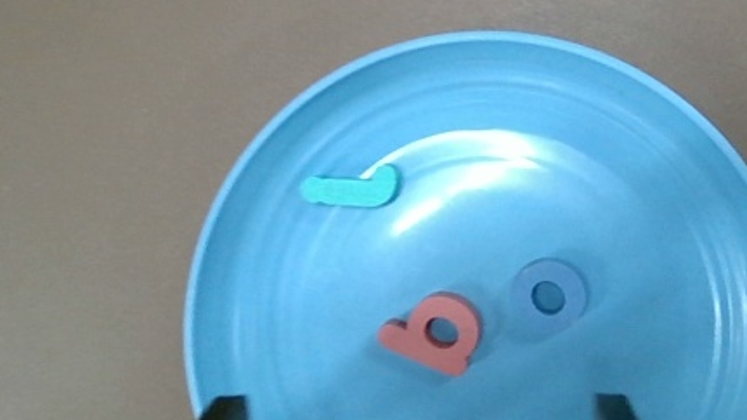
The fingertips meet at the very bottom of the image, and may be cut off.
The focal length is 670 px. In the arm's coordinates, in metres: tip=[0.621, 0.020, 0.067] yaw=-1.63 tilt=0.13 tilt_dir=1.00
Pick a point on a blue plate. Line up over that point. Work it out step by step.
Blue plate: pixel (534, 146)
Spot straight below the gripper: (455, 340)
Gap right in the image ≈ 0.027 m
Gap up in the image ≈ 0.066 m
Image right, in the arm's axes = (cos(yaw), sin(yaw)) = (cos(-1.63), sin(-1.63)) = (-0.059, -0.998)
Image up, in the arm's axes = (-sin(yaw), cos(yaw)) = (0.998, -0.059)
Move = gap right * image right + gap up * image up = 0.027 * (-0.059, -0.998) + 0.066 * (0.998, -0.059) = (0.064, -0.031) m
New position = tip + move = (0.621, 0.020) + (0.064, -0.031) = (0.685, -0.011) m
Distance to move = sqrt(0.064^2 + (-0.031)^2) = 0.071 m
Already lined up (within 0.02 m)? 0.071 >= 0.02, so no
